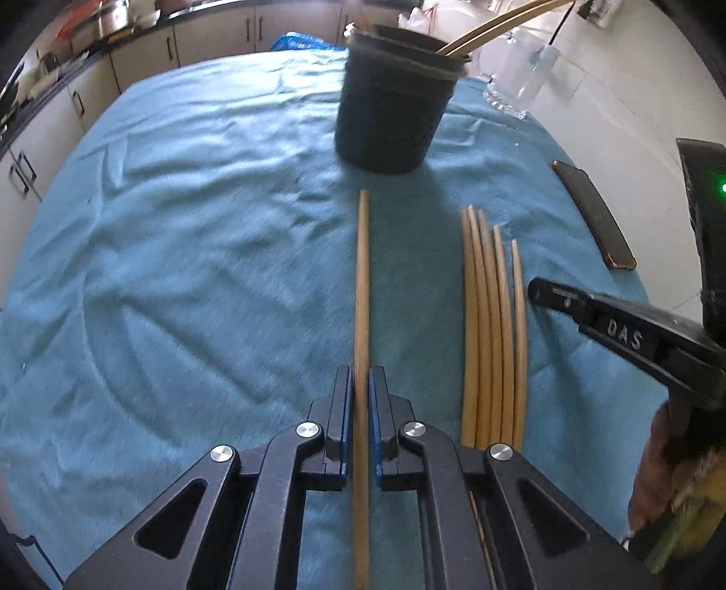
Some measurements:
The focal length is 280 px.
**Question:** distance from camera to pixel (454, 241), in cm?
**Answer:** 17.5

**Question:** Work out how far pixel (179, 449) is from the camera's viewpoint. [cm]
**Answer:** 9.8

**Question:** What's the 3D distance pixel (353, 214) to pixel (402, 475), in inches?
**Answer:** 5.8

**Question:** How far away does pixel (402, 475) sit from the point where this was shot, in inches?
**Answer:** 2.5

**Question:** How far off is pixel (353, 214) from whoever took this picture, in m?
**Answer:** 0.169

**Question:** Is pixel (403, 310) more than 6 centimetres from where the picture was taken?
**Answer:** yes

